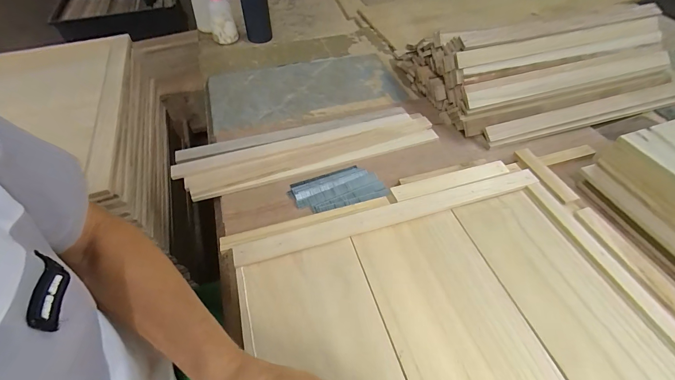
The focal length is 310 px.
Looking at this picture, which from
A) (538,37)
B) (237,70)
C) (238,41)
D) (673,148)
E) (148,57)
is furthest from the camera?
(148,57)

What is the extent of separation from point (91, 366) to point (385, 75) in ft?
2.23

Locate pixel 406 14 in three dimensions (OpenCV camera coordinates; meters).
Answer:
(0.190, -0.484, 0.861)

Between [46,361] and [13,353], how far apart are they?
0.060ft

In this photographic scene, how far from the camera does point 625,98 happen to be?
0.59m

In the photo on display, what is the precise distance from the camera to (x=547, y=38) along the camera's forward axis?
570mm

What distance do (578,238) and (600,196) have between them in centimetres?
9.8

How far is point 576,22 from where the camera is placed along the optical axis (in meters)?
0.58

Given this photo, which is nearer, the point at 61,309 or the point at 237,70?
the point at 61,309

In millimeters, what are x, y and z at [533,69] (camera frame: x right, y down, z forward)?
(358, -220, 569)

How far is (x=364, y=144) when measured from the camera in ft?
1.76

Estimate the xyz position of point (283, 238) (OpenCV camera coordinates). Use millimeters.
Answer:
(-71, 64, 411)

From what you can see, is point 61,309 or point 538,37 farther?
point 538,37

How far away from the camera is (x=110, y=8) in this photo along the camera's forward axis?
6.819 feet

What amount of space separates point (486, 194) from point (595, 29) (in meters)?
0.43

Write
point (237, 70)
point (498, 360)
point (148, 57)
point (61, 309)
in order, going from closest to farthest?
point (61, 309)
point (498, 360)
point (237, 70)
point (148, 57)

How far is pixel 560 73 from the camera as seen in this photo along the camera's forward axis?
1.893 feet

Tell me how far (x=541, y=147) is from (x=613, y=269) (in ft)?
0.79

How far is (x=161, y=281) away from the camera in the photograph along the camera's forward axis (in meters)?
0.28

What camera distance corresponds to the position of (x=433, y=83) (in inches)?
23.76

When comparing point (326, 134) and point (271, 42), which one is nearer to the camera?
point (326, 134)

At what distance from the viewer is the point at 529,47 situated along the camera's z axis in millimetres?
562

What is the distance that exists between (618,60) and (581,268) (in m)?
0.47
